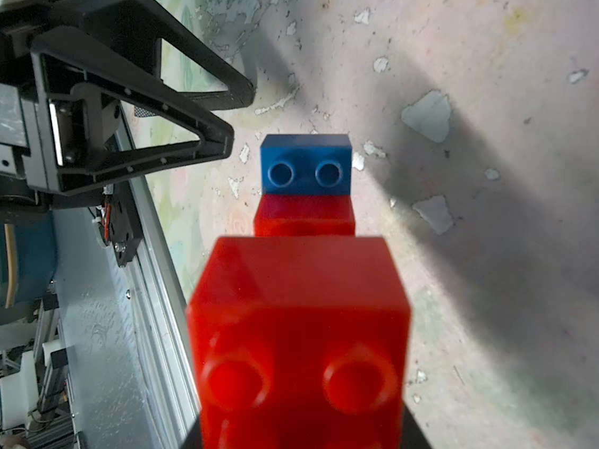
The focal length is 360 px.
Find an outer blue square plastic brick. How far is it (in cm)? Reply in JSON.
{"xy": [304, 161], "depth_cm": 10.2}
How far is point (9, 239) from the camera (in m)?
0.63
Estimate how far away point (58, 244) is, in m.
0.68
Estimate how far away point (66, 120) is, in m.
0.14
